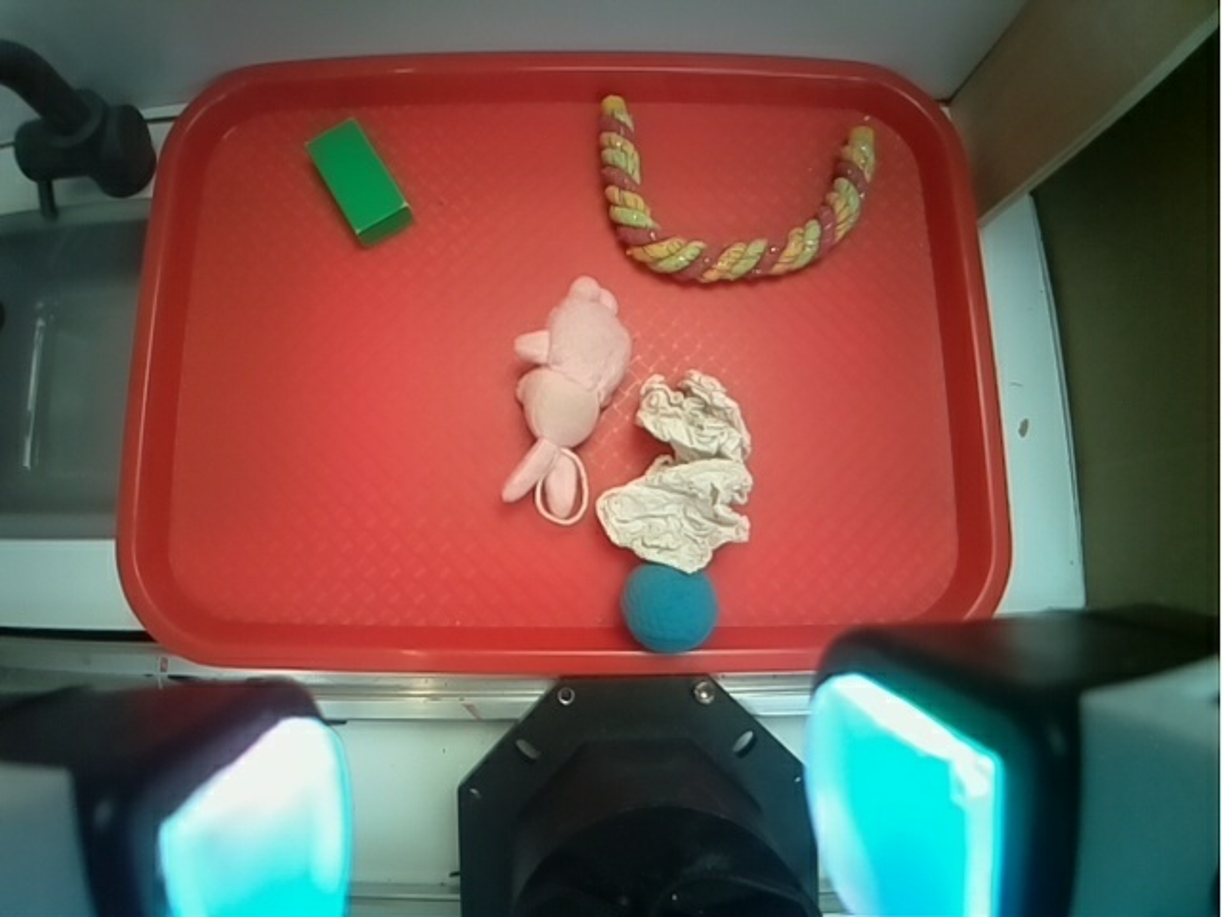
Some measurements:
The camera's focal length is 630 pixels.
To grasp the blue ball, the gripper must open about 40 millimeters.
The distance of the green block near x=359, y=182 from the pink plush toy near x=568, y=381 is about 146 millimeters.
The span of the green block from edge to edge is 30 millimeters.
